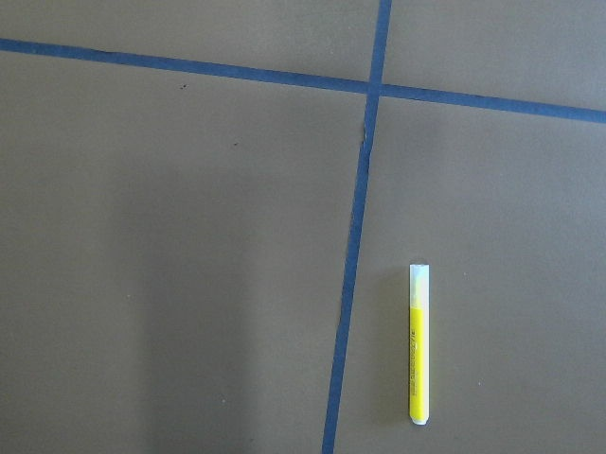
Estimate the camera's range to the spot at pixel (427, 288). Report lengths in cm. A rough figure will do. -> The spot at pixel (427, 288) is at a depth of 37 cm.
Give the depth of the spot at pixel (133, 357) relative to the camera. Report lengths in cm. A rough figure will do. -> The spot at pixel (133, 357) has a depth from the camera of 37 cm.
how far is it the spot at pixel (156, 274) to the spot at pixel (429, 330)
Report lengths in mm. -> As the crow flies, the spot at pixel (156, 274) to the spot at pixel (429, 330) is 237 mm.
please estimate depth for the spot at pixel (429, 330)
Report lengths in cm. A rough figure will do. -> The spot at pixel (429, 330) is at a depth of 37 cm.
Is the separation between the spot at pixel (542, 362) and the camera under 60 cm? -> Yes
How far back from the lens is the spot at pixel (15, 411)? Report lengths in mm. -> Seen from the camera, the spot at pixel (15, 411) lies at a depth of 376 mm.
